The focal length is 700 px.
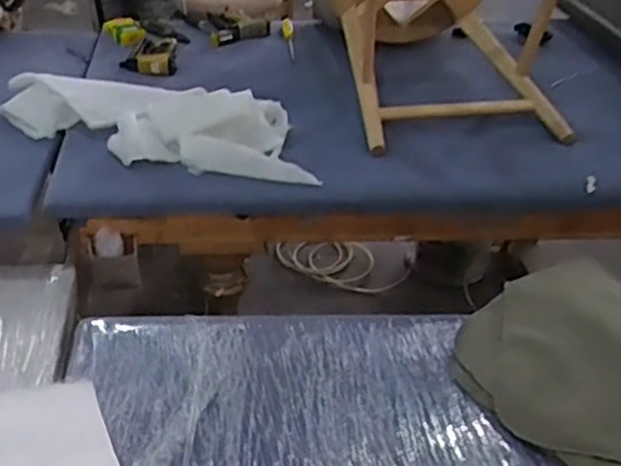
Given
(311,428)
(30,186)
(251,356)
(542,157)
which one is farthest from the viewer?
(542,157)

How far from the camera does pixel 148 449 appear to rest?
983 millimetres

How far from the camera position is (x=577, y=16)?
2117mm

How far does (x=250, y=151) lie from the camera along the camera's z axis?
1.423m

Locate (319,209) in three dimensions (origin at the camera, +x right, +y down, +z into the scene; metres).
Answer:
(0.014, -0.043, 1.379)

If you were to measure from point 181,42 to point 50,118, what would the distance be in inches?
22.24

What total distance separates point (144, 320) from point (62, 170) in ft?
1.264

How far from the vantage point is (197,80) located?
176.5cm

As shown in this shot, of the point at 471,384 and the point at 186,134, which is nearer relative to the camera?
the point at 471,384

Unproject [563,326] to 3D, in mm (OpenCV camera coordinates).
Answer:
(400, 153, 1175)

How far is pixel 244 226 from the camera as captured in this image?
140.0cm

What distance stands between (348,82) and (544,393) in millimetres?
959

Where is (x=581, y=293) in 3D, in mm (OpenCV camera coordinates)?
(442, 105, 1222)

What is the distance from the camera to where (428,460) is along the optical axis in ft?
3.363

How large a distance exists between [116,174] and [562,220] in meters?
0.907

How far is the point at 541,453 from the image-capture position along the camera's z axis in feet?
3.424

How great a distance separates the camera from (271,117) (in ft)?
5.144

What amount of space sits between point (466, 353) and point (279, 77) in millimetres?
924

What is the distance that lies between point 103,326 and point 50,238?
3.911 ft

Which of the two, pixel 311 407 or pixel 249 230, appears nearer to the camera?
pixel 311 407

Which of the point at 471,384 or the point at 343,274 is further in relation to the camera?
the point at 343,274

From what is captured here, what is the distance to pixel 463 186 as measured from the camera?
1.380 m

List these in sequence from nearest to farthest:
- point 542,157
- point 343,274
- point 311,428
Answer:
point 311,428 < point 542,157 < point 343,274
